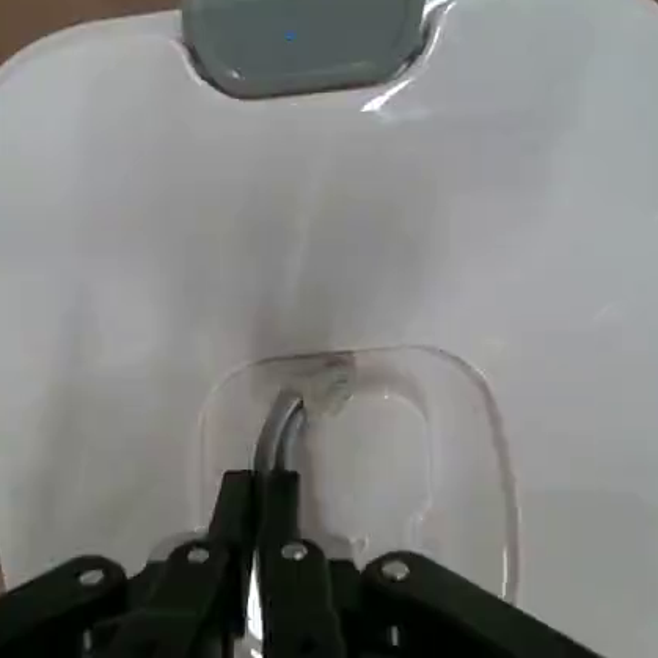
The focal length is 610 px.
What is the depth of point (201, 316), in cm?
16.9
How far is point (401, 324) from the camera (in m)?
0.17
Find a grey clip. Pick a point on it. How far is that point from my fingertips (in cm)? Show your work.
Where the fingertips would meet: pixel (265, 496), depth: about 15.6 cm
Grey clip: pixel (325, 30), depth: about 15.6 cm
Ahead = object depth - fingertip depth = 15.6 - 15.6 = 0.0 cm
Right of the fingertips: about 1.5 cm
Down from the fingertips: about -12.0 cm
Distance = sqrt(ahead^2 + right^2 + down^2) = sqrt(0.0^2 + 1.5^2 + (-12.0)^2) = 12.1 cm
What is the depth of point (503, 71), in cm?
16.2
